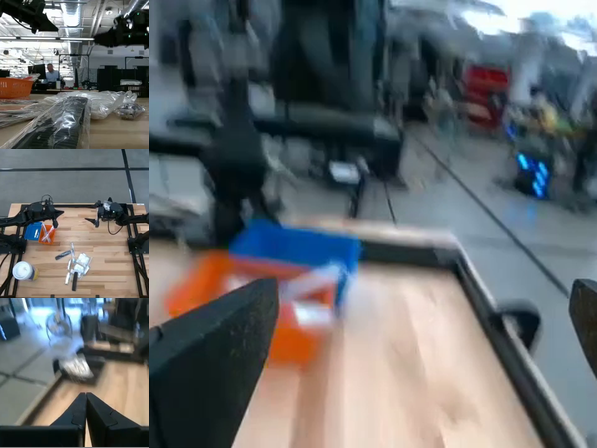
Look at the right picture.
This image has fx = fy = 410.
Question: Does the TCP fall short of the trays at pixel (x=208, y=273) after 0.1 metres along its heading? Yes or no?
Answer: Yes.

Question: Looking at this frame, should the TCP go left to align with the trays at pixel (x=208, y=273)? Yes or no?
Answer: Yes.

